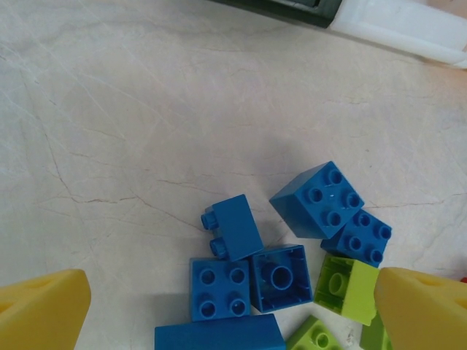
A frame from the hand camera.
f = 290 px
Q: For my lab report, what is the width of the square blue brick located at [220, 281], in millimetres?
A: 31 millimetres
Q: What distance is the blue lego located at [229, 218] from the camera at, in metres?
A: 0.150 metres
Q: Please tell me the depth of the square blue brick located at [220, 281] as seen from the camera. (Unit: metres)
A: 0.153 metres
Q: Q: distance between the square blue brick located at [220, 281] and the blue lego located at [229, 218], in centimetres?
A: 3.5 centimetres
